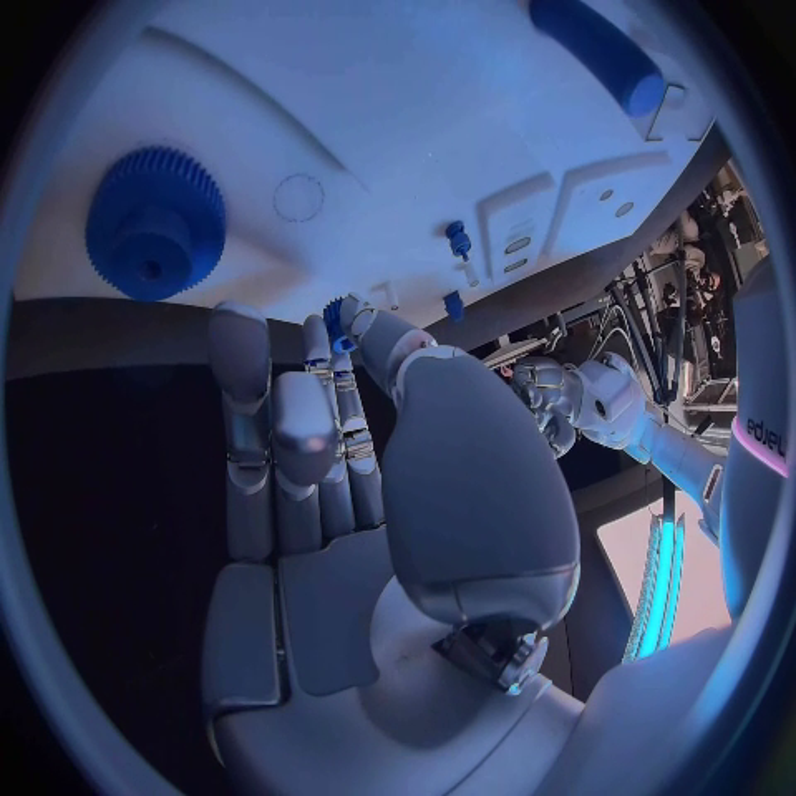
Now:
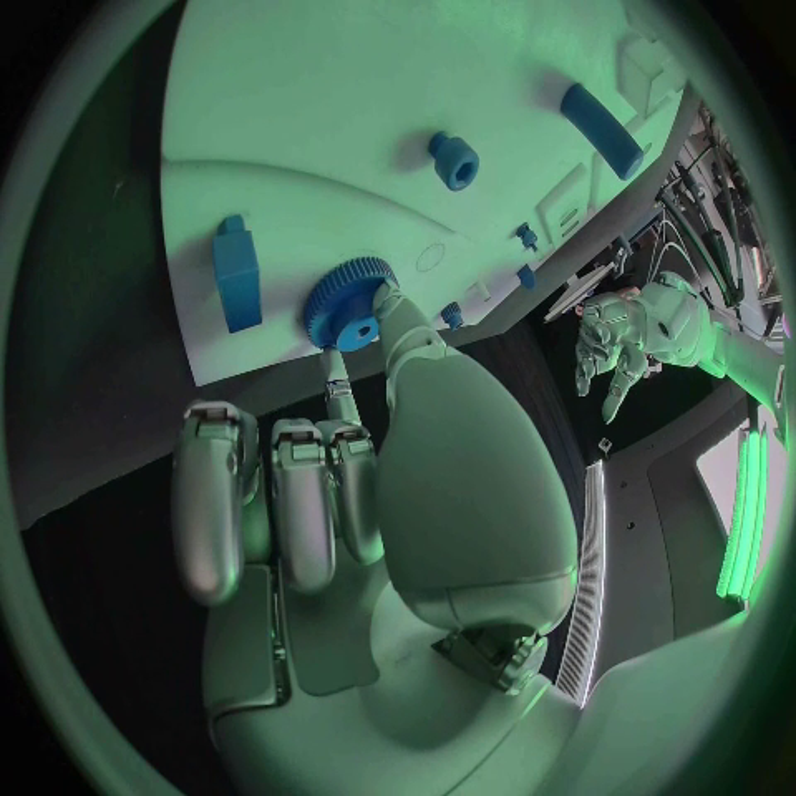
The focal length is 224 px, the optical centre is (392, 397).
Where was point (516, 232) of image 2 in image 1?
[446, 230]
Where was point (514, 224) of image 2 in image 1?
[446, 216]
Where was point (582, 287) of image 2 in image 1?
[511, 352]
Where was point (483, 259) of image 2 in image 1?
[394, 249]
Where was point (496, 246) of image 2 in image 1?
[417, 237]
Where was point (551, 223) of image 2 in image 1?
[494, 239]
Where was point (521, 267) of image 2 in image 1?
[449, 292]
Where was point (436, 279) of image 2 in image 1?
[319, 247]
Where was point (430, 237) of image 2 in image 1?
[297, 161]
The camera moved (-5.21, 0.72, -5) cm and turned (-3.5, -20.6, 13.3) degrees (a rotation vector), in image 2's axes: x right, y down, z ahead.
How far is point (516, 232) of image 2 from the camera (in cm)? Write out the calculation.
Same point in image 1: (446, 230)
Lens distortion: too large to triangulate
Depth: about 16.0 cm
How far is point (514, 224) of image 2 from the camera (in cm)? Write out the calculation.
Same point in image 1: (446, 216)
Lens distortion: too large to triangulate
Depth: about 14.8 cm
